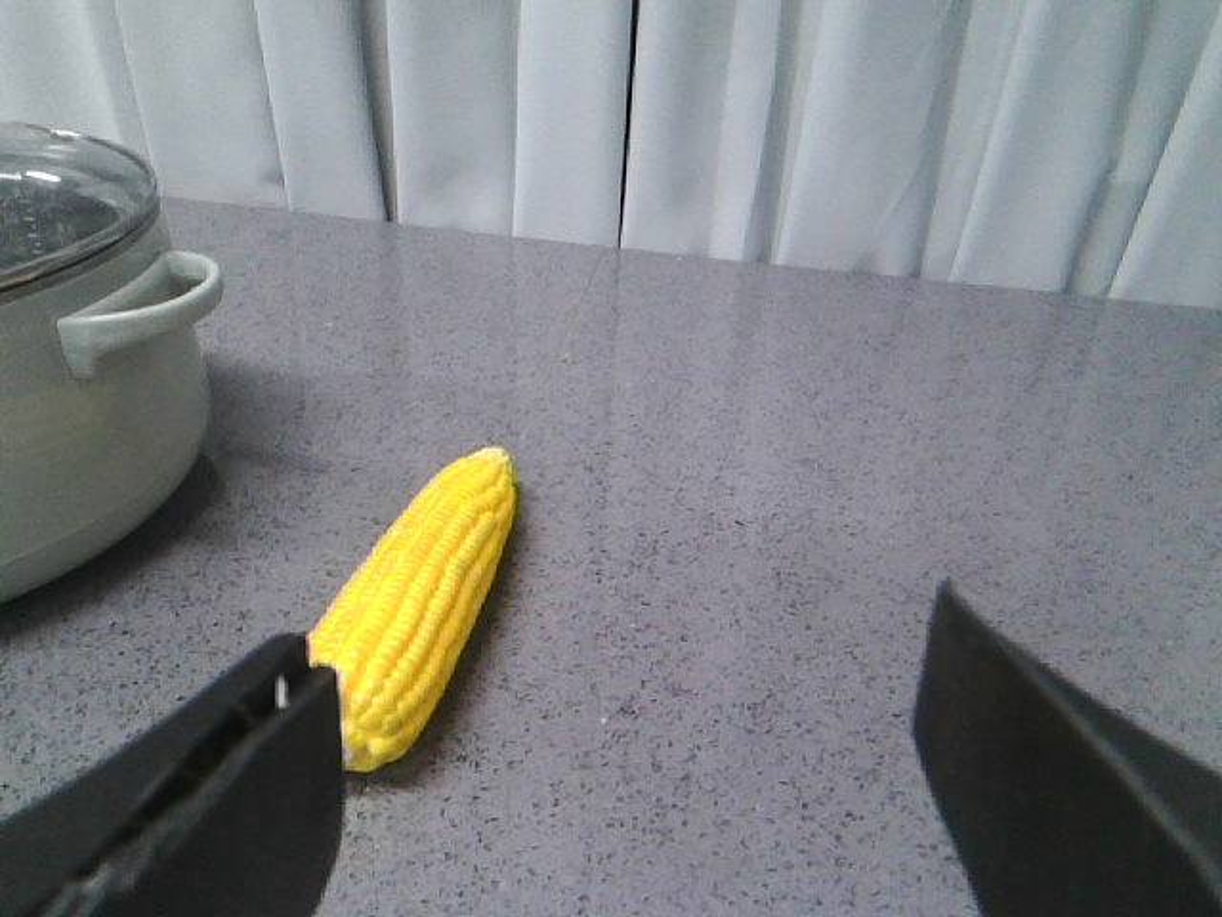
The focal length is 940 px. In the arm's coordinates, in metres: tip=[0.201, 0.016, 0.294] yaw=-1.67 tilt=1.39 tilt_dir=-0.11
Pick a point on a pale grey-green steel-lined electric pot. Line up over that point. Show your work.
Pale grey-green steel-lined electric pot: pixel (104, 381)
Going straight down, the gripper lands: below the image
Offset right in the image: about -0.196 m
Offset up in the image: about 0.242 m
Image right, in the arm's axes = (cos(yaw), sin(yaw)) = (cos(-1.67), sin(-1.67)) = (-0.099, -0.995)
Image up, in the arm's axes = (-sin(yaw), cos(yaw)) = (0.995, -0.099)
Move = offset right * image right + offset up * image up = -0.196 * (-0.099, -0.995) + 0.242 * (0.995, -0.099) = (0.260, 0.171) m
New position = tip + move = (0.201, 0.016) + (0.260, 0.171) = (0.461, 0.187) m
Distance to move = sqrt(0.260^2 + 0.171^2) = 0.311 m
Lined up to begin with (within 0.02 m)? 0.311 >= 0.02, so no
